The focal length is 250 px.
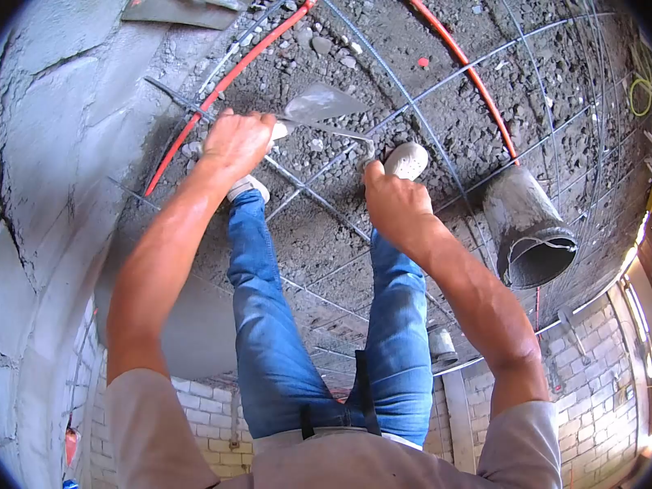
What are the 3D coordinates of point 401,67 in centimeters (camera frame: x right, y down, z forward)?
(19.9, -47.1, 52.1)

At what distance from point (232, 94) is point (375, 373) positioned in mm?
762

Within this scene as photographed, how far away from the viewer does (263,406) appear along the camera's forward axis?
1.324 feet

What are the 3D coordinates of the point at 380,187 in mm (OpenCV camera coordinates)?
(71, -75, 317)

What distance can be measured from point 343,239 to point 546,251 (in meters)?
0.929

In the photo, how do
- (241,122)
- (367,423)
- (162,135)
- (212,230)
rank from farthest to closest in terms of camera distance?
(212,230) > (162,135) > (367,423) > (241,122)

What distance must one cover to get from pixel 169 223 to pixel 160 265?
49 mm

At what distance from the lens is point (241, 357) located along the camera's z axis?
0.487 meters

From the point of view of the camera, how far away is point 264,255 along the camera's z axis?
649mm

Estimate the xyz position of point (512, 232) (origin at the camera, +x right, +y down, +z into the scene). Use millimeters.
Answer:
(557, -38, 600)

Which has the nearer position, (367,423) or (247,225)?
(367,423)

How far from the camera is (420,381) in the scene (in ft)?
1.405

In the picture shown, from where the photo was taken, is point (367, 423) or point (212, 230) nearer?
point (367, 423)

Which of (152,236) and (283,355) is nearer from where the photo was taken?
(152,236)

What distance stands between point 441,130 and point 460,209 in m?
0.407

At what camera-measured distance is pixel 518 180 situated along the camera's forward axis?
2.133 ft

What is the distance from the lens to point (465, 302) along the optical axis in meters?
0.257

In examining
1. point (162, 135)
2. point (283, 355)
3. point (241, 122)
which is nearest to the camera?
point (241, 122)

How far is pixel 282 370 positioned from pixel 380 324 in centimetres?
23.1

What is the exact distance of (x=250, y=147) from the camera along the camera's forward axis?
1.014 feet

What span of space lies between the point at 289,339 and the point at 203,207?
0.355m

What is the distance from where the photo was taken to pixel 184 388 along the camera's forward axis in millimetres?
2681

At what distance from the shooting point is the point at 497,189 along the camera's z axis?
27.85 inches
